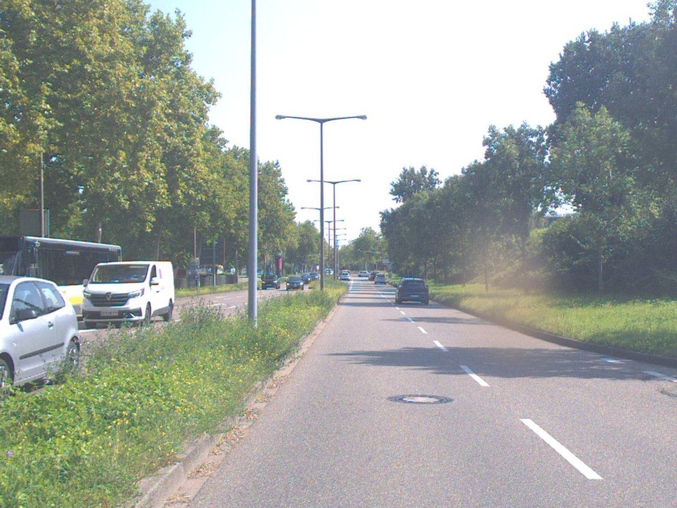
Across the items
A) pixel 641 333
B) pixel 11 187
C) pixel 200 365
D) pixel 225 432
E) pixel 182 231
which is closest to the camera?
pixel 225 432

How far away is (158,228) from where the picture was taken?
218 feet

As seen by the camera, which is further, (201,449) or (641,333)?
(641,333)

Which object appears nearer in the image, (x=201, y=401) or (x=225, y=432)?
(x=225, y=432)

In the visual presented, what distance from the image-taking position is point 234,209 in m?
65.0

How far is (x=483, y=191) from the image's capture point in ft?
167

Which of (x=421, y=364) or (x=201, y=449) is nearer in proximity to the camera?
(x=201, y=449)

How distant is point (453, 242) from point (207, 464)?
69384mm

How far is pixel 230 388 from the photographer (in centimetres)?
1003

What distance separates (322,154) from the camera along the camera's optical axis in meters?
51.2

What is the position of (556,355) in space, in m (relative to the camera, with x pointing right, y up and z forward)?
(4.45, -1.99, 17.68)

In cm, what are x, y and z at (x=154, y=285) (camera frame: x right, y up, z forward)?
(-570, -93, 2781)

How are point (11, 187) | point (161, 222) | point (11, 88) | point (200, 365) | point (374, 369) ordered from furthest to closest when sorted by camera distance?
point (161, 222) → point (11, 187) → point (11, 88) → point (374, 369) → point (200, 365)

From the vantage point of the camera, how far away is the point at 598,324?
22.7 metres

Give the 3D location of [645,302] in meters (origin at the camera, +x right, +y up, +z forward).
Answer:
(11.07, -1.66, 30.97)

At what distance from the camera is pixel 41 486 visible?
521 cm

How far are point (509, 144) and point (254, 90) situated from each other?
30.8 m

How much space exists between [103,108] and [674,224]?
22952mm

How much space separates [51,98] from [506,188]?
978 inches

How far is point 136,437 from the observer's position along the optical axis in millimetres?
6967

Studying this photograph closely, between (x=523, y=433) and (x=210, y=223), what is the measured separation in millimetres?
59896

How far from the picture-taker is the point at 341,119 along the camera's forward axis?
51167 mm

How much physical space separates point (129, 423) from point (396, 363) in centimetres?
898
